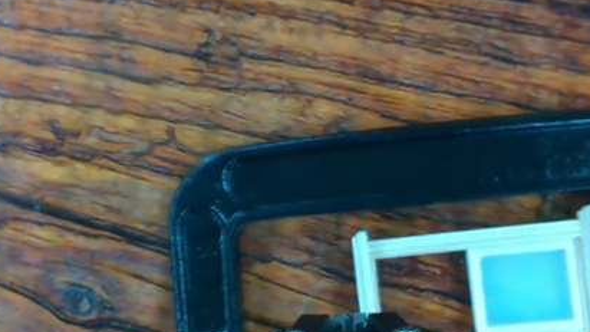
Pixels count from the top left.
pixel (86, 318) depth estimate (cm) ... 40.9
pixel (108, 236) depth from viewpoint (cm) ... 40.8
depth reading for pixel (49, 229) (cm) ... 41.4
camera range to pixel (401, 151) (cm) ... 36.8
pixel (13, 321) z distance from camera (cm) ... 41.7
line length pixel (49, 229) to pixel (233, 243) (cm) ... 11.9
pixel (442, 173) distance to camera (cm) ... 36.2
